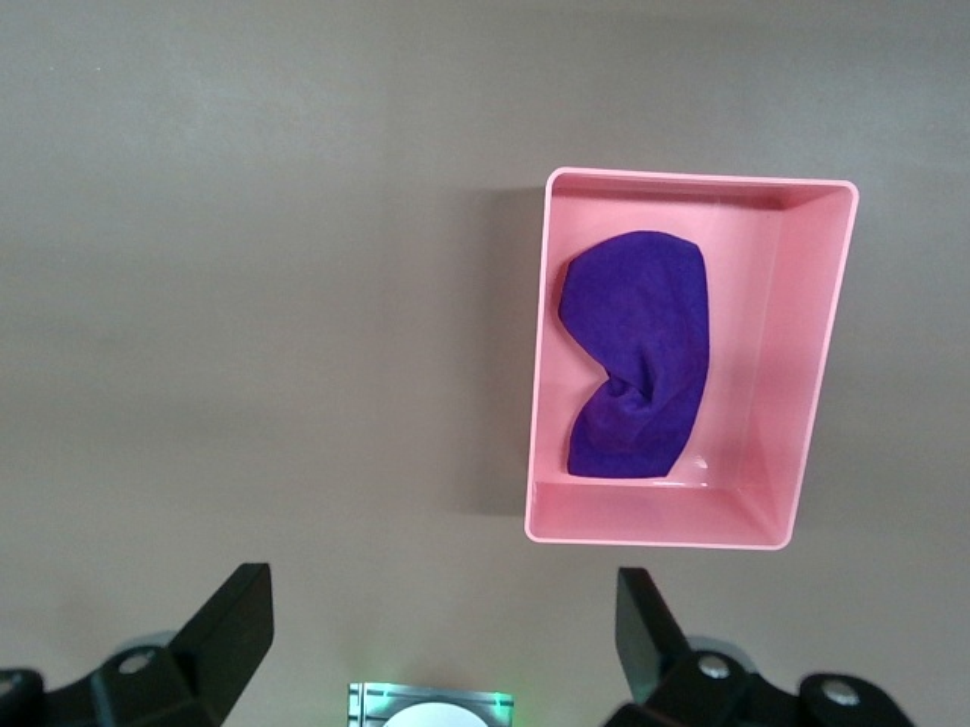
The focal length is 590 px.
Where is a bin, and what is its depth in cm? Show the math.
Position in the image: (804, 364)
Opposite edges: (537, 353), (823, 369)
Size in pixels = √((823 - 537)² + (369 - 353)²) = 286 px
Real size ≈ 25.1 cm
Depth = focal length × real size / size in pixels = 590 × 25.1 / 286 = 51.8 cm
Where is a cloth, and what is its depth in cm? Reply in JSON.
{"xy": [644, 356], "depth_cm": 54.0}
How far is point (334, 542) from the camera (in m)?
0.64
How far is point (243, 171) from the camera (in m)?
0.54
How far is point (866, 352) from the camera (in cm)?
58.2
